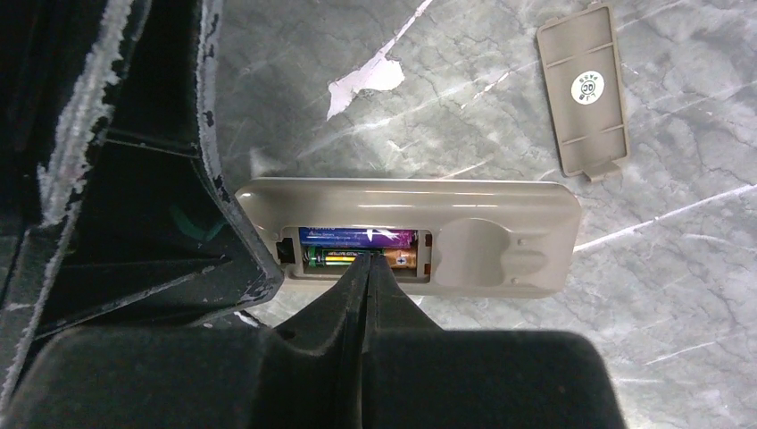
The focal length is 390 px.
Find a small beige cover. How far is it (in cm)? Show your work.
Pixel: (577, 36)
Opposite edges: (549, 100), (621, 87)
Apparent span = sqrt((621 - 549)^2 + (100 - 87)^2) = 73 px
True span: about 2.5 cm
Distance = focal length * true span / apparent span = 390 * 2.5 / 73 = 13.4 cm
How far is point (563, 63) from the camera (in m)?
0.134
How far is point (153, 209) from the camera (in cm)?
8.2
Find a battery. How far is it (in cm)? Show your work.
Pixel: (327, 237)
Opposite edges: (299, 237), (413, 239)
Apparent span = sqrt((413 - 299)^2 + (239 - 237)^2) = 114 px
True span: about 4.3 cm
Distance = focal length * true span / apparent span = 390 * 4.3 / 114 = 14.7 cm
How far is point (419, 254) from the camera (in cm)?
14.6
